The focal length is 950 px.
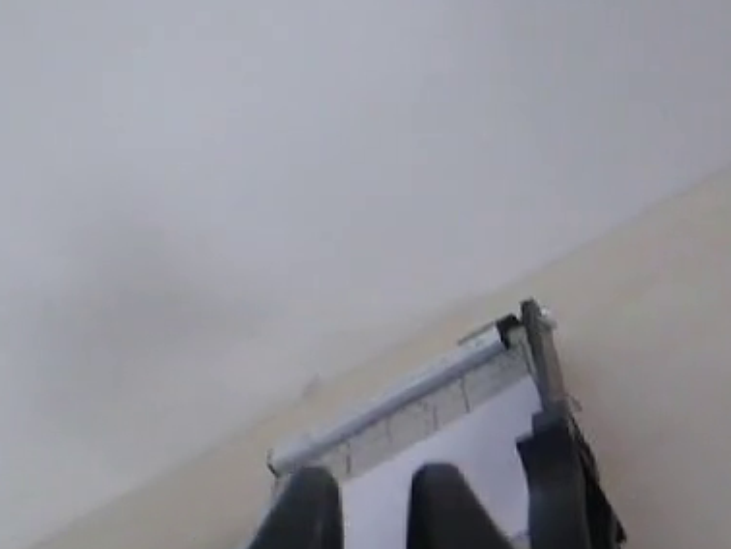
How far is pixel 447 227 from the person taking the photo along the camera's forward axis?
0.68m

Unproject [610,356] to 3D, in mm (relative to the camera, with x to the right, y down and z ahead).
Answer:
(142, 48, 551)

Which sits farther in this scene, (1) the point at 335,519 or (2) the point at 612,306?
(2) the point at 612,306

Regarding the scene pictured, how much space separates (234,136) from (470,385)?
0.818 feet

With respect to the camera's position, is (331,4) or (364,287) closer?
(331,4)

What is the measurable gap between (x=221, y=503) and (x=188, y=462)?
0.331 feet

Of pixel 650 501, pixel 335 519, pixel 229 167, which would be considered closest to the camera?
pixel 335 519

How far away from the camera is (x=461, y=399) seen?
0.53 metres

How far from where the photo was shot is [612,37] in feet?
2.03

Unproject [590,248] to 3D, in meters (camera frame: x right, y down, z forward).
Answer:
(0.161, -0.019, 0.678)

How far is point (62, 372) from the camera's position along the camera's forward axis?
0.75m

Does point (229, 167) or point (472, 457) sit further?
point (229, 167)

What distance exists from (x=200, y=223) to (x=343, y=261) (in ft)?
0.35

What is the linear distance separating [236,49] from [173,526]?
34.3 cm

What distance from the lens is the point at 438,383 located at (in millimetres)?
556

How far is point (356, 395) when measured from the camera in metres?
0.70

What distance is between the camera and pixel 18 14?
62.9cm

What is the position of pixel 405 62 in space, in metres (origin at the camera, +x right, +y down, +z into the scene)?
(0.026, -0.140, 0.631)

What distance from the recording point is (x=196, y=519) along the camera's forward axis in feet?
2.24

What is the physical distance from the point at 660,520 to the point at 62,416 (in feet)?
1.68

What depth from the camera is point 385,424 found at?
0.56 meters

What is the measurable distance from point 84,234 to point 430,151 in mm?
259

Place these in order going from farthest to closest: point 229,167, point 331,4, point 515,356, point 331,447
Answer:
point 229,167 > point 331,4 > point 331,447 > point 515,356
